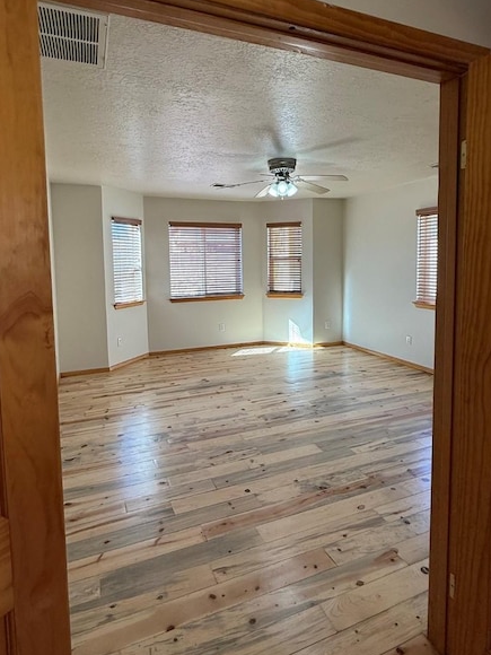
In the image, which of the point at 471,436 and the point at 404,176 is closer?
the point at 471,436

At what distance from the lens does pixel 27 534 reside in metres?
0.80

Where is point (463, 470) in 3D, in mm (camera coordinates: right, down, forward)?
(731, 466, 1336)

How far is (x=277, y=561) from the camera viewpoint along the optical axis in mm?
2056

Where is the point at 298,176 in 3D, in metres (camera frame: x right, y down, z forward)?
(0.60, -1.73, 4.14)

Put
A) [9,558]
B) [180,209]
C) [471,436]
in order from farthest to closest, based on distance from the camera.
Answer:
[180,209]
[471,436]
[9,558]

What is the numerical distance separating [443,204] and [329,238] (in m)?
5.00

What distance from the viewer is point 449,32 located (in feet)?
3.51

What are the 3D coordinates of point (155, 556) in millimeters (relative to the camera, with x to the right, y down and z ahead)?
(-470, 1164, 2104)

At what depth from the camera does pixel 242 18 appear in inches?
34.4

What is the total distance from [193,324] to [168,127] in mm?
3905

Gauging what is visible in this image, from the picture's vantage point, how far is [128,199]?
17.2 feet

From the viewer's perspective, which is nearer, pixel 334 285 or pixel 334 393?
pixel 334 393

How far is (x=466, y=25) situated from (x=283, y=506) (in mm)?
2498

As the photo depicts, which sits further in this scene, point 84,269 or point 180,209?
point 180,209

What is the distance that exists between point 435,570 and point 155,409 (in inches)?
118

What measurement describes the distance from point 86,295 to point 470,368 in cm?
463

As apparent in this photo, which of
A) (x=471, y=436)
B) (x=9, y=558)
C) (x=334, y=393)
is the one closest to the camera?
(x=9, y=558)

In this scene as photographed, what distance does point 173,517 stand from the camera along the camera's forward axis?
2.39 m

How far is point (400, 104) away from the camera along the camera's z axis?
224 cm

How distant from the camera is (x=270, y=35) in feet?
3.12

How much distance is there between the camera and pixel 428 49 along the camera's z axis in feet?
3.43

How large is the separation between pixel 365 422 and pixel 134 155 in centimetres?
326
